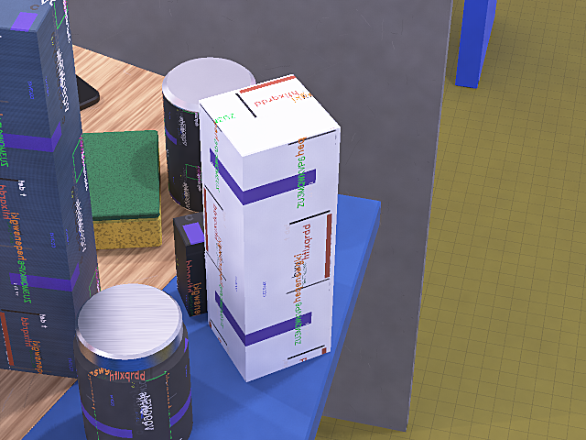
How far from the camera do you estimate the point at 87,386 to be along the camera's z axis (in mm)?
821

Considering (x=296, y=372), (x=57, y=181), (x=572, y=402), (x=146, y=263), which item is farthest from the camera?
(x=572, y=402)

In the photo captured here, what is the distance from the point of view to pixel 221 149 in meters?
0.82

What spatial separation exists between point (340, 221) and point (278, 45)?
39.0 centimetres

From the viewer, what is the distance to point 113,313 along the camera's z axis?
822 millimetres

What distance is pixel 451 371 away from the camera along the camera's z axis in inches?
71.98

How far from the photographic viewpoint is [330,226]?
0.86 metres

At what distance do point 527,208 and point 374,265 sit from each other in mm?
613

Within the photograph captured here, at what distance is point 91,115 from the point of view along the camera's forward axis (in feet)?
3.82

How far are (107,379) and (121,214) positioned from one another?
22.5 cm

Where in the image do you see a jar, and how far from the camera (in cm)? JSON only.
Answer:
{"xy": [133, 365], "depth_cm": 79.8}

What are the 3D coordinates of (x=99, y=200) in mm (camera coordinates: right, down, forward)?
(-152, -15, 1016)

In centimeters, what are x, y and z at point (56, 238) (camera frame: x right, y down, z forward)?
(-15.3, 1.2, 83.5)

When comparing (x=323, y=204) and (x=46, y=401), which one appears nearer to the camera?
(x=323, y=204)

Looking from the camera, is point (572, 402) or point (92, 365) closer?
point (92, 365)

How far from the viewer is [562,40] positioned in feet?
8.16

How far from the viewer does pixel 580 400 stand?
5.875 ft

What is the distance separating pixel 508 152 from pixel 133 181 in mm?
1285
